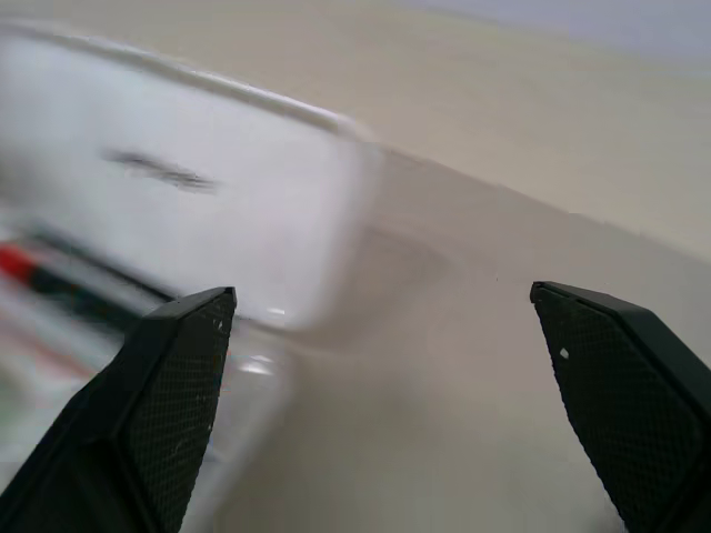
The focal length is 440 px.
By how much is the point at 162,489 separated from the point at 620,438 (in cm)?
7.2

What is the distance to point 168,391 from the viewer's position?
0.07 meters

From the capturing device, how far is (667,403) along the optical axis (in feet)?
0.20

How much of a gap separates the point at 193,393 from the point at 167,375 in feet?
0.04

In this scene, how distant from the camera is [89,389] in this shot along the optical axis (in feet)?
0.20

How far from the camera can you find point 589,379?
0.08m

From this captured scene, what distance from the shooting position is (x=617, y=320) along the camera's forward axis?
0.07m

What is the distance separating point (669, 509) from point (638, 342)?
2.3cm

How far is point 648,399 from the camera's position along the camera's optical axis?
0.06m

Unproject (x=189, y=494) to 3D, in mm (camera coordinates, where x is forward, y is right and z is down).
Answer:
(73, -27, 38)

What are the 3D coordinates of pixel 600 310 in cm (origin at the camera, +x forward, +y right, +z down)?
(7.7, 4.4, 0.8)

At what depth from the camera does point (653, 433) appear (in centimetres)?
6.3

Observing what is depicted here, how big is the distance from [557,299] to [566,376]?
0.63 inches

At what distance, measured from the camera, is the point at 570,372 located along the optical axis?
86 millimetres

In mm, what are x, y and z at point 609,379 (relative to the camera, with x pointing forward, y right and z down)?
(73, 44, 19)

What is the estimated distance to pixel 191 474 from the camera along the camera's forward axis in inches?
2.90
